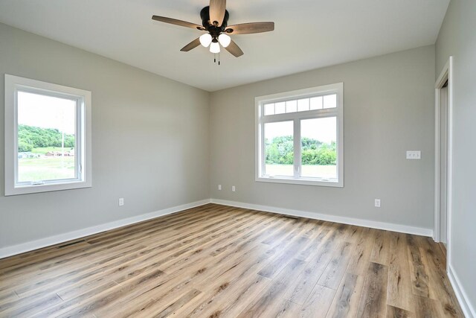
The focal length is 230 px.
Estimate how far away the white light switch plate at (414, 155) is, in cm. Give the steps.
Endpoints: (405, 155), (421, 155)
True size ≈ 23.0 cm
Size in the image = 421 − 405 = 16 px
Distance from the camera = focal length × true size / size in the image = 230 × 23.0 / 16 = 330.6 cm
